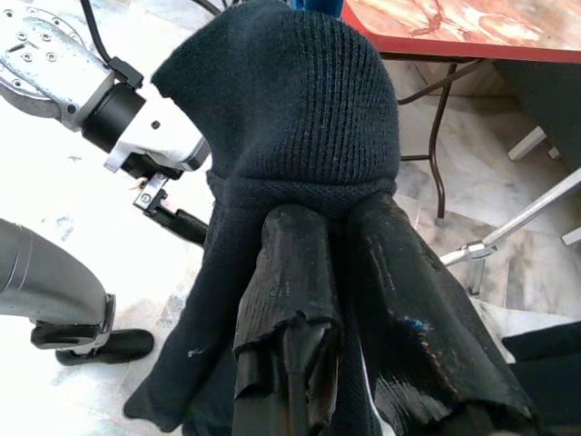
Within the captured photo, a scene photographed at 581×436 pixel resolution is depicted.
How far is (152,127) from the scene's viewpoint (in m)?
0.235

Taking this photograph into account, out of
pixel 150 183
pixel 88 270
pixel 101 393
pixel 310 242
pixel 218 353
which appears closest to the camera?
pixel 310 242

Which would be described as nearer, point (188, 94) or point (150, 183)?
point (188, 94)

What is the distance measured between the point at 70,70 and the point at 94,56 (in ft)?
0.064

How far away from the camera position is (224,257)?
9.7cm

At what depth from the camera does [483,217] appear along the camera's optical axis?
1.224 m

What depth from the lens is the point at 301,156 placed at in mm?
83

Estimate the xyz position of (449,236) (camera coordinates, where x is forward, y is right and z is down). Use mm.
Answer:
(1148, 494, 70)

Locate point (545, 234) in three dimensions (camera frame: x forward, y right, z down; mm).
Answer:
(1259, 872, 71)

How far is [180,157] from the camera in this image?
0.776 feet

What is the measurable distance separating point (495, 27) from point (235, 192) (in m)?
0.570

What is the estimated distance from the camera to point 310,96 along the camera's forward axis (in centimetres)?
8.1

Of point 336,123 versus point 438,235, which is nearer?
point 336,123

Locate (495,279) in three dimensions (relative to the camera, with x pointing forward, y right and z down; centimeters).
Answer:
(111.1, 61.7, 19.8)

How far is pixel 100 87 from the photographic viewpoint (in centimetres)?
24.1

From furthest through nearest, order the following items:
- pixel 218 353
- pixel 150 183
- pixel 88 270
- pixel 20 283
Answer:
pixel 88 270, pixel 20 283, pixel 150 183, pixel 218 353

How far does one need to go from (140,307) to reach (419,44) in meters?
0.764

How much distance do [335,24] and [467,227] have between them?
1241 mm

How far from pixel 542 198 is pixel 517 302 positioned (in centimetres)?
50.6

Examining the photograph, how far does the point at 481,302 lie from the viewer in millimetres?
1058

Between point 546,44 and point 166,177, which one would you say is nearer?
point 166,177

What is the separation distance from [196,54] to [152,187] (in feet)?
0.603

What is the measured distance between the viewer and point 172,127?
0.236m
